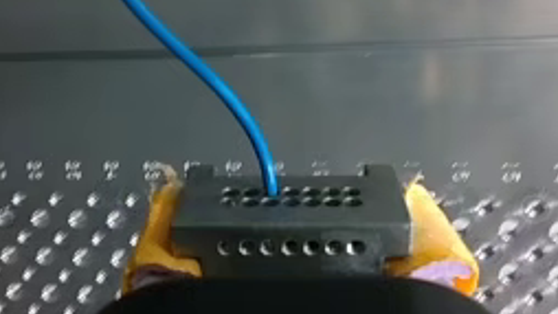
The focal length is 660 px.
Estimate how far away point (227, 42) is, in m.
0.288
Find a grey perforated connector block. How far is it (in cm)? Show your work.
Location: (326, 229)
Edge pixels: (174, 222), (409, 219)
Apparent size = √((409 - 174)² + (222 - 219)²) = 235 px
Real size ≈ 3.9 cm
Depth = focal length · real size / apparent size = 660 · 3.9 / 235 = 11.0 cm
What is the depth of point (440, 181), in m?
0.282
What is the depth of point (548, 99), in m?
0.266
